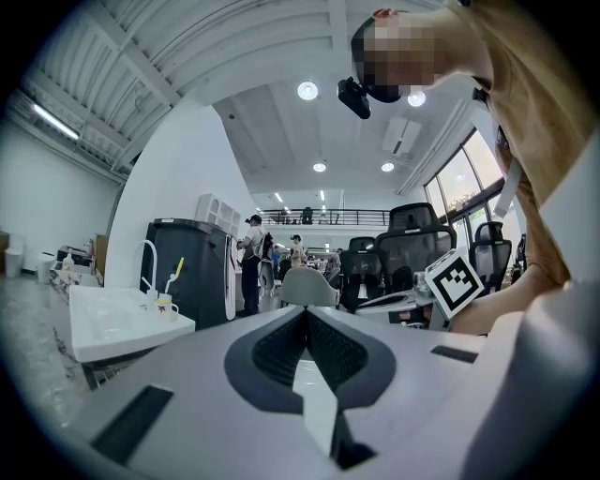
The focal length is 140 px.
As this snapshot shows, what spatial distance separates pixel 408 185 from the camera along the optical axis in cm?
495.4

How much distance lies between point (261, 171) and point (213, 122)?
15.838 feet

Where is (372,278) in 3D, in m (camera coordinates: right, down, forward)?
(0.779, 0.445, 1.409)

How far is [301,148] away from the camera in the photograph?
5.28 meters

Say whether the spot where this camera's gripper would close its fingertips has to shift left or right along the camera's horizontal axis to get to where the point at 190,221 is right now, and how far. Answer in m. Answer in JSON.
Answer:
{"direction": "left", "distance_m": 0.747}

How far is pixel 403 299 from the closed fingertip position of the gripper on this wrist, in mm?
183

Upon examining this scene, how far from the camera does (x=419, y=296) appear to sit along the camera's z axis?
163 mm

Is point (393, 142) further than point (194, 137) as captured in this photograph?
Yes

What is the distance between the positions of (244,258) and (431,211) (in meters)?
2.15

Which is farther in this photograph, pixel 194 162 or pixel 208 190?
pixel 208 190

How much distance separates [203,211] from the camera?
2.10 m

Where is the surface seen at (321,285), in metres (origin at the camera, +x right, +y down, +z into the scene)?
(0.139, 0.331, 0.950)

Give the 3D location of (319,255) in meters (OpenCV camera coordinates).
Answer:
(0.853, 0.818, 6.573)

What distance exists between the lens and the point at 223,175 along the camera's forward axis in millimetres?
2669

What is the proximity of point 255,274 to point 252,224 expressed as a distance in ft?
2.44

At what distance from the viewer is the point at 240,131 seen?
4560 millimetres

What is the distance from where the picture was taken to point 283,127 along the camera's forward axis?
4.46 metres

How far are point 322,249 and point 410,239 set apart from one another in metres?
5.93

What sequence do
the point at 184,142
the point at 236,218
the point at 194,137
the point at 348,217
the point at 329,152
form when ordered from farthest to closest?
1. the point at 348,217
2. the point at 329,152
3. the point at 236,218
4. the point at 194,137
5. the point at 184,142

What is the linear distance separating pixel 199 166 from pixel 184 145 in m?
0.46

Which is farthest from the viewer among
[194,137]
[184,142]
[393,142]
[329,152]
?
[329,152]

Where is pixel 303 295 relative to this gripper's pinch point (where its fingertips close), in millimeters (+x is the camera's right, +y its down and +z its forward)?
(7, 357, 848)

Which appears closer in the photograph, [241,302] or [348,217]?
[241,302]

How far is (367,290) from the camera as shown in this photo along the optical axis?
1.37 m

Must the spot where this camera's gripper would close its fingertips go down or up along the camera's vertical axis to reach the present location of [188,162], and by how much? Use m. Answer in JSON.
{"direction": "up", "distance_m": 1.280}

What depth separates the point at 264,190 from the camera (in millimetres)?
6907

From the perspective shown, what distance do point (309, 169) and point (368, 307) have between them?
696.7 centimetres
